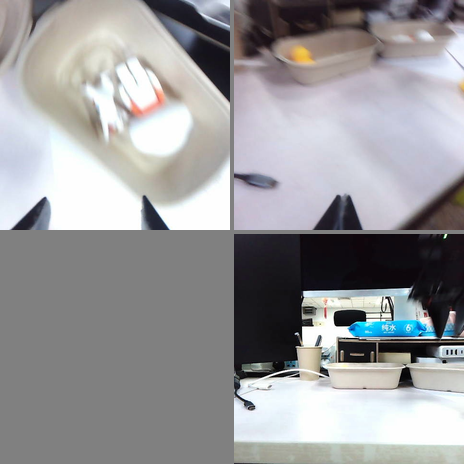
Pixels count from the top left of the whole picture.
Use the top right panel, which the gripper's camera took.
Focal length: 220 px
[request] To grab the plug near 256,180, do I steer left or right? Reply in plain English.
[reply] The plug near 256,180 is positioned to the gripper's left.
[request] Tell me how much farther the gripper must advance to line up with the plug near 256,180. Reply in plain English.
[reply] Depth-wise, along the approach, the plug near 256,180 lies in front of the fingers by 9.4 centimetres.
